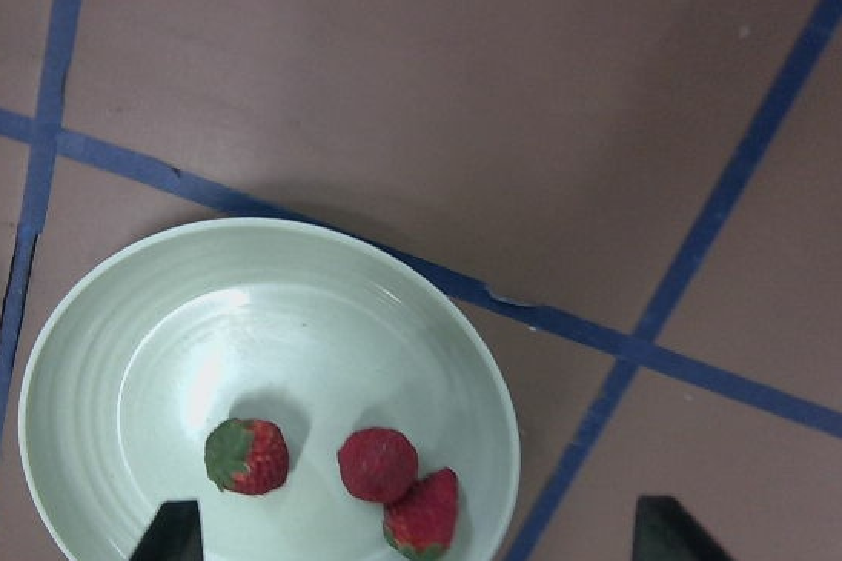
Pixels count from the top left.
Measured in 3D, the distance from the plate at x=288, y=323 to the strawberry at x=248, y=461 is fifty-four millimetres.
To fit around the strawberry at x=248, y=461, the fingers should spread thirty-two millimetres.
